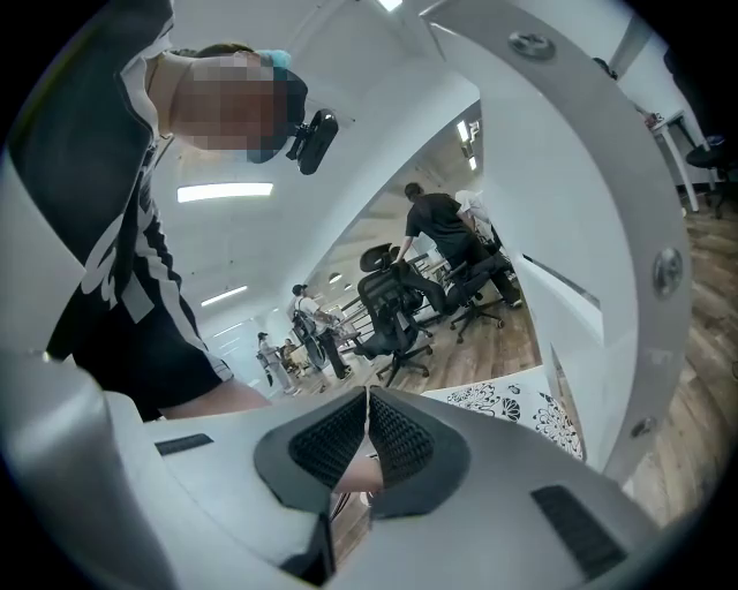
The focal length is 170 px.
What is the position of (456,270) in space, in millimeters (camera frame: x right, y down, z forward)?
(681, -222, 1277)

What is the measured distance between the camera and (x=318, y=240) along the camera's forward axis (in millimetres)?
3449

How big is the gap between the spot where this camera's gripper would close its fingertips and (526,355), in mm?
1239

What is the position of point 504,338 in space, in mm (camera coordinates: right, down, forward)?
(1031, 305, 1118)

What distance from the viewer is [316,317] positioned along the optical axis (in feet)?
7.702

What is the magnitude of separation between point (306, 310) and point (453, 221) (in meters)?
2.072

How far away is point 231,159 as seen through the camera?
1.676 m

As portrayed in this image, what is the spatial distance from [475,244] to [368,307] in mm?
1196

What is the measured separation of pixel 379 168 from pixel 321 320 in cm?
237.7

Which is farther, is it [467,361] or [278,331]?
[278,331]

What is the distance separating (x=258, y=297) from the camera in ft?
16.238

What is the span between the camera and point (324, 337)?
7.854ft

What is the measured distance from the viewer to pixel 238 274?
4407mm

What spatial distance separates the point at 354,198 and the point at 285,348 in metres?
4.150

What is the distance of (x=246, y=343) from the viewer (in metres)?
4.312

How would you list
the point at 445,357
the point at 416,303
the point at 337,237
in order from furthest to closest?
the point at 337,237 → the point at 416,303 → the point at 445,357

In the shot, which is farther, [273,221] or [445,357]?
[273,221]

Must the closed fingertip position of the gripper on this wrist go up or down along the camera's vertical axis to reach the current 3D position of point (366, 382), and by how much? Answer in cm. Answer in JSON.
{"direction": "down", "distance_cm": 95.2}

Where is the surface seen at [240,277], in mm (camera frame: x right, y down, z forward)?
(-3938, -650, 4592)

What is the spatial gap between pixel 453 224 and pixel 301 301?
209.3cm

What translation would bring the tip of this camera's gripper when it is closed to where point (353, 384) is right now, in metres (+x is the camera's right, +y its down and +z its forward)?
(-0.198, 1.055, 1.997)

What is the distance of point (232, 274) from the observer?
4225 millimetres

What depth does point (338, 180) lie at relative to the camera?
264.7cm

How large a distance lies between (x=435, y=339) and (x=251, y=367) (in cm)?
489.0

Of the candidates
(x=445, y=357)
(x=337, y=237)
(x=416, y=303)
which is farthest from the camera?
(x=337, y=237)

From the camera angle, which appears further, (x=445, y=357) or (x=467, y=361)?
(x=445, y=357)

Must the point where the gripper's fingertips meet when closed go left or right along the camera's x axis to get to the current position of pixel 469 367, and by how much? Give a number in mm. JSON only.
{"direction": "right", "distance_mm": 734}
